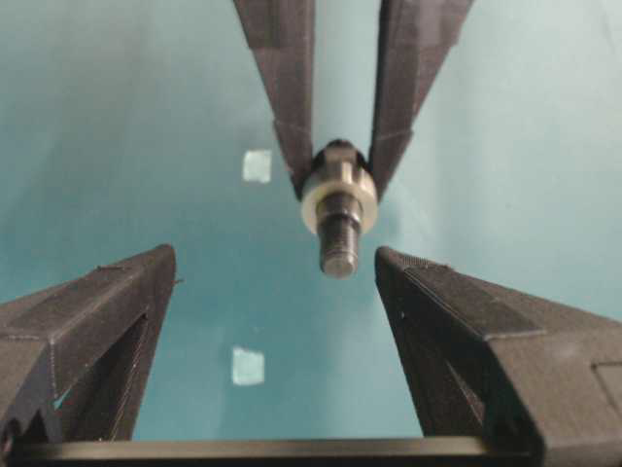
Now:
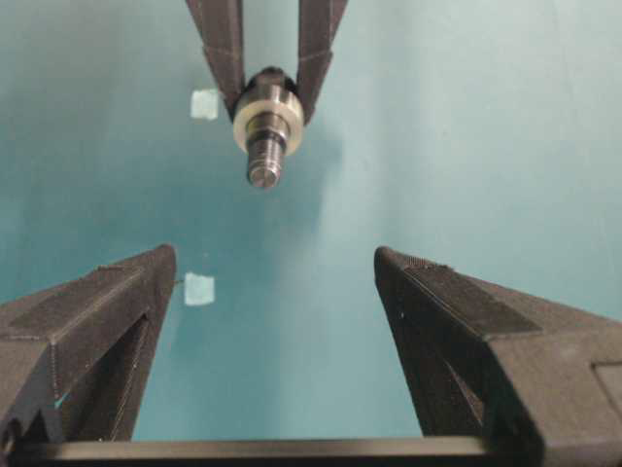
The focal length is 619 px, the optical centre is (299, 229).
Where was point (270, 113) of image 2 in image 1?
[343, 194]
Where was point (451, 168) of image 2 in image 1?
[513, 240]
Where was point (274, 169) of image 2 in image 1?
[351, 259]
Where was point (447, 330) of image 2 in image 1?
on the gripper
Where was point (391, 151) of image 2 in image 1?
[450, 220]
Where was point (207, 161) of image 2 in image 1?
[259, 226]
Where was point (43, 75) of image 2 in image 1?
[92, 132]
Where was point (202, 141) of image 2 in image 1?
[255, 205]
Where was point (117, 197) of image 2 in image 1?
hidden
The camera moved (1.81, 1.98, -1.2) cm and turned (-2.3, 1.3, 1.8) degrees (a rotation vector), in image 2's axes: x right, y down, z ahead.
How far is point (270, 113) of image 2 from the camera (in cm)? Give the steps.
In image 1: (343, 194)
Lens distortion: small
Corrected for the turn = (343, 194) rotated by (2.3, -1.3, -1.8) degrees = (328, 168)
Disparity in x = 328 - 270 = 58 px
Pixels from centre = 328 - 299 = 29 px
Depth = (focal length * move right - pixels from centre * move ahead) / disparity = (619 * 1.81 - 29 * (-1.2)) / 58 = (1120.39 - (-34.8)) / 58 = 1155.19 / 58 = 19.9 cm
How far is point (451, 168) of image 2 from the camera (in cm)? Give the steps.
In image 1: (513, 240)
Lens distortion: small
Corrected for the turn = (513, 240) rotated by (2.3, -1.3, -1.8) degrees = (497, 209)
Disparity in x = 497 - 451 = 46 px
Pixels from centre = 497 - 299 = 198 px
Depth = (focal length * move right - pixels from centre * move ahead) / disparity = (619 * 1.81 - 198 * (-1.2)) / 46 = (1120.39 - (-237.6)) / 46 = 1357.99 / 46 = 29.5 cm
